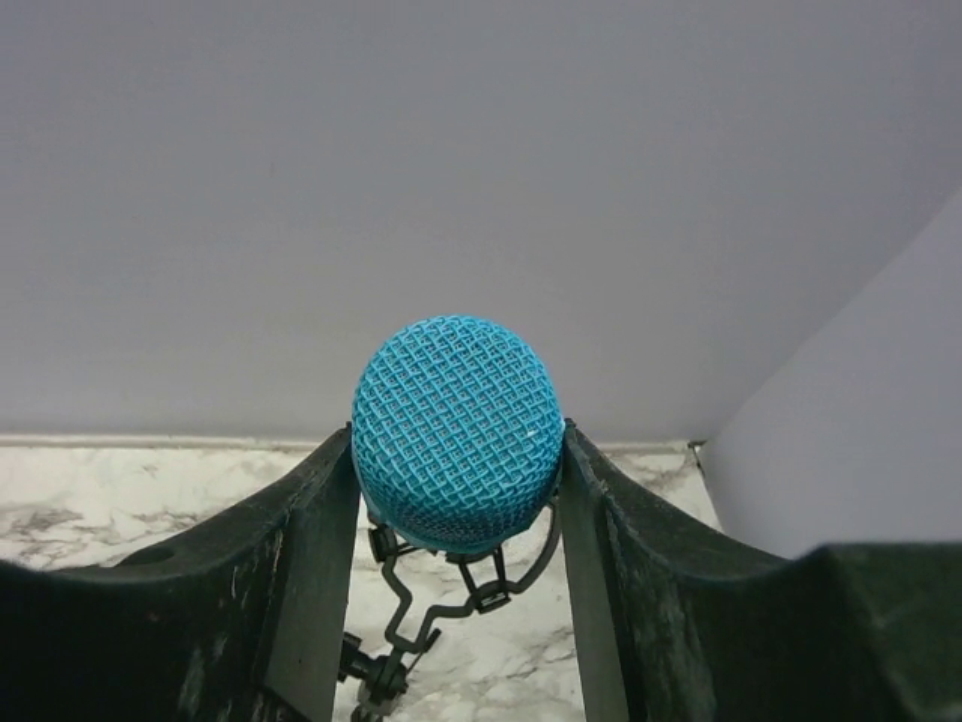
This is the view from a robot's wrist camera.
need width of the microphone
Measure in millimeters. Return JSON.
Answer:
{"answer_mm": 46}
Find the distance between the microphone and the camera. Measure in millimeters. Return JSON.
Answer:
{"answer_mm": 130}
